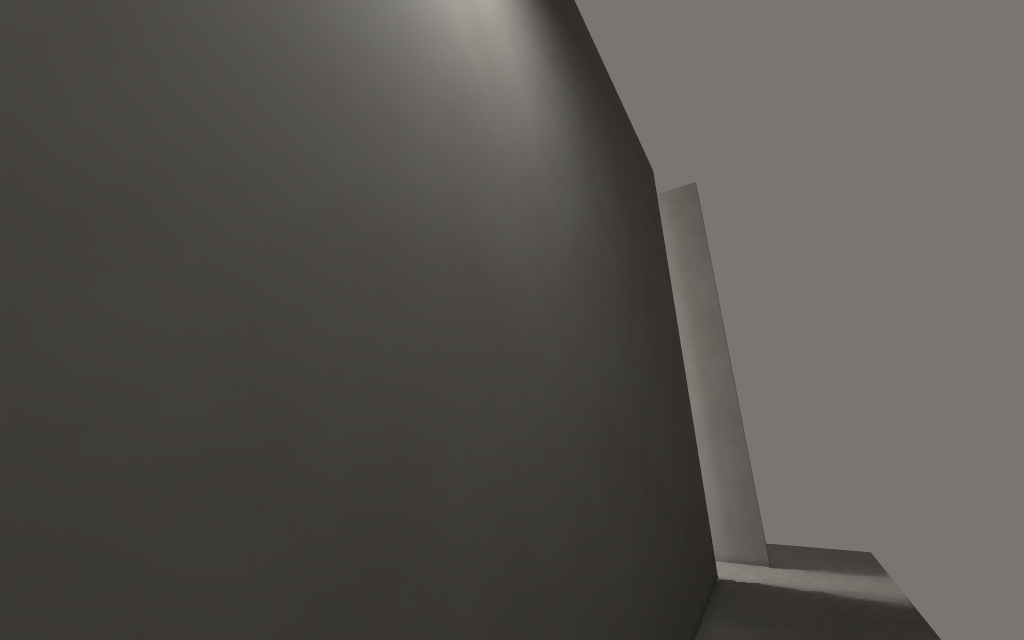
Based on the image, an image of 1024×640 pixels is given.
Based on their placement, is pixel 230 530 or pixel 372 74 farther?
pixel 372 74

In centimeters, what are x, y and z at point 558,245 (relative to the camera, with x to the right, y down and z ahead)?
(11.5, -18.5, 99.7)

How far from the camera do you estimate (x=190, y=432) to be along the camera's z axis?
0.983ft

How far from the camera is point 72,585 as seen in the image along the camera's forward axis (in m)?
0.24

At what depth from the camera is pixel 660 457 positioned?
1472 mm

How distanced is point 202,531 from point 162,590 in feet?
0.12

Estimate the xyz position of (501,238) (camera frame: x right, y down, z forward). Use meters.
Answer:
(-0.020, -0.154, 0.757)

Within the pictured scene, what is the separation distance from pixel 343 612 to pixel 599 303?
972 mm

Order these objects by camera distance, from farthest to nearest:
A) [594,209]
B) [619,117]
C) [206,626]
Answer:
[619,117] > [594,209] > [206,626]

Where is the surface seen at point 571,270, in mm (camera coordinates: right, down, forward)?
(154, -128, 1042)

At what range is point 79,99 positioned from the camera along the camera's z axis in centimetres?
28.1

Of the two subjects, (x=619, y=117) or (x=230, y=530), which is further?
(x=619, y=117)

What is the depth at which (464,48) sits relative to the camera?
76.9 cm

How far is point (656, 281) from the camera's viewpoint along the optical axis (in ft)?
6.74

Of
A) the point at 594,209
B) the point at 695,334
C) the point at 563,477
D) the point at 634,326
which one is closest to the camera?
the point at 563,477

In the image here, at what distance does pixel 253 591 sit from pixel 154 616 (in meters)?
0.06

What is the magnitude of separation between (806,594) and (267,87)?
8.269 ft

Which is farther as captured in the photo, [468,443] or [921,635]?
[921,635]

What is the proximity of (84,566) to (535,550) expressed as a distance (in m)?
0.56

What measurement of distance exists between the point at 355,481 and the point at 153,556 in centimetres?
16.0

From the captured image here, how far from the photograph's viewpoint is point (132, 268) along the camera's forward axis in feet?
0.95

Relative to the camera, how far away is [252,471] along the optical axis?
1.083ft

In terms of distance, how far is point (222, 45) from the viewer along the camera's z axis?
373 mm
